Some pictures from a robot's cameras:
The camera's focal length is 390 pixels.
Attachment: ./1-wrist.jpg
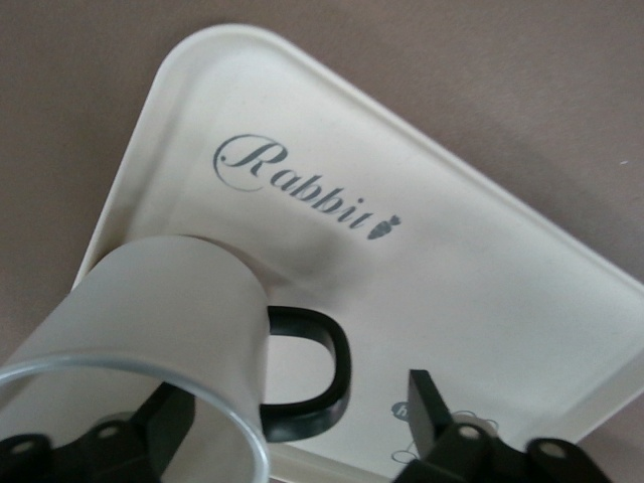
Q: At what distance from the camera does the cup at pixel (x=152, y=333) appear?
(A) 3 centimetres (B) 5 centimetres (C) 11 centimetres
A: (C) 11 centimetres
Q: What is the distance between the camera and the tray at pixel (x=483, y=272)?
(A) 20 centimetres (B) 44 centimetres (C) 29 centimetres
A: (A) 20 centimetres
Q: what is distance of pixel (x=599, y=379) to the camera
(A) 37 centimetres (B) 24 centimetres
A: (B) 24 centimetres
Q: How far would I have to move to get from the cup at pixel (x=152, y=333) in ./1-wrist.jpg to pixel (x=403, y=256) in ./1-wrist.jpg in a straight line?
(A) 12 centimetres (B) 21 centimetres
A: (A) 12 centimetres
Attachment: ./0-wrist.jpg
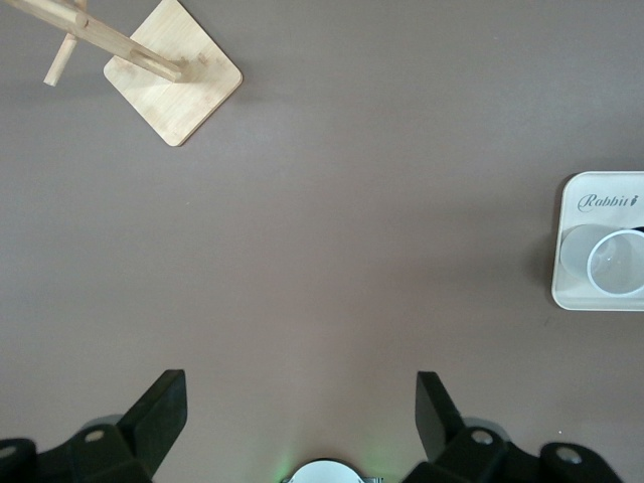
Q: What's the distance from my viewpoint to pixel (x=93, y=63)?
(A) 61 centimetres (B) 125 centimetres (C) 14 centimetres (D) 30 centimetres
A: (A) 61 centimetres
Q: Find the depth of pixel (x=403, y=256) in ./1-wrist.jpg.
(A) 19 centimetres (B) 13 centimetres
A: (A) 19 centimetres
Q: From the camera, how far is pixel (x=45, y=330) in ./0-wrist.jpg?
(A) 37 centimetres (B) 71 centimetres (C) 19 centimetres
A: (B) 71 centimetres
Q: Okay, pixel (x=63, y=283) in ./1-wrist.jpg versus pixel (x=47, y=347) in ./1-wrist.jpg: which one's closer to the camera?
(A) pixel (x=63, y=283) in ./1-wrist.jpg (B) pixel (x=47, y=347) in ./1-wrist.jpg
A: (B) pixel (x=47, y=347) in ./1-wrist.jpg
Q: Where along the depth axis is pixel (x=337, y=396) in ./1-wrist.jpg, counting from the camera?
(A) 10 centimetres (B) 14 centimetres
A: (B) 14 centimetres
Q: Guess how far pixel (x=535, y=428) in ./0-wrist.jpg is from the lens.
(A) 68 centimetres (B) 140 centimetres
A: (A) 68 centimetres
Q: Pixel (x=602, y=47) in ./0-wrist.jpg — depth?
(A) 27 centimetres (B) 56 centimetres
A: (B) 56 centimetres
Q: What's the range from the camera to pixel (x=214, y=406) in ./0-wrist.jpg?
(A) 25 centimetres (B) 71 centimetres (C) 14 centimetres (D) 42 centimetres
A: (B) 71 centimetres
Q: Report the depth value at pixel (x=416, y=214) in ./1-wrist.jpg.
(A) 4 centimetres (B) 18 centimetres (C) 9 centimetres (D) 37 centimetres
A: (B) 18 centimetres
